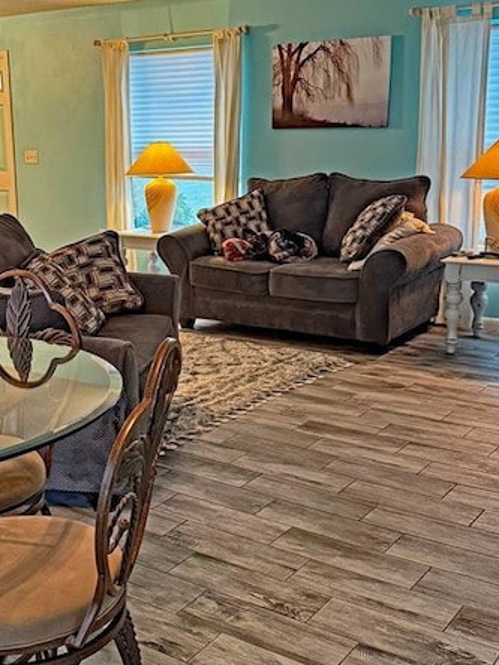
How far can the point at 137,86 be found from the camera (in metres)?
7.41

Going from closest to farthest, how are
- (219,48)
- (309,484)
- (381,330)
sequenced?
(309,484) < (381,330) < (219,48)

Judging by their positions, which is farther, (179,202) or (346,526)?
(179,202)

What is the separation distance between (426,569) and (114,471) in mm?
1711

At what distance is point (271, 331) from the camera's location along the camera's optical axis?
19.3 ft

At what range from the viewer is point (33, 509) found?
2.12 metres

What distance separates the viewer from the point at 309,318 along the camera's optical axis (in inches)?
216

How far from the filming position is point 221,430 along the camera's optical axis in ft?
13.2

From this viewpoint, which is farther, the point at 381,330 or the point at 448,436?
the point at 381,330

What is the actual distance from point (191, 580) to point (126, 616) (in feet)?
3.44

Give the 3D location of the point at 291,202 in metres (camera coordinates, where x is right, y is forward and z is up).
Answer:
(0.29, 6.18, 0.93)

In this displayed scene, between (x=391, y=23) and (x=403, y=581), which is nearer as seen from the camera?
(x=403, y=581)

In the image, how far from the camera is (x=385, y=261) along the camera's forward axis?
5.13 metres

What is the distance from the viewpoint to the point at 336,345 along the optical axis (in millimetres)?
5570

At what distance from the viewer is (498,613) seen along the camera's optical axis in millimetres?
2583

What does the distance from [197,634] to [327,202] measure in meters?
4.17

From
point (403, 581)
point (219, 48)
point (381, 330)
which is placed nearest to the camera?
point (403, 581)

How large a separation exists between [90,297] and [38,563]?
2.46 metres

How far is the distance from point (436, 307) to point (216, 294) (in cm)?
151

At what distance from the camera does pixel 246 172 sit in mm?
6927

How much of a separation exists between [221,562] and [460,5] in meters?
4.43

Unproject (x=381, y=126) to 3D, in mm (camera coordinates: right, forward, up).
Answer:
(936, 6241, 1479)

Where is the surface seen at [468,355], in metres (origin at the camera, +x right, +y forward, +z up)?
(1.31, 5.36, -0.14)
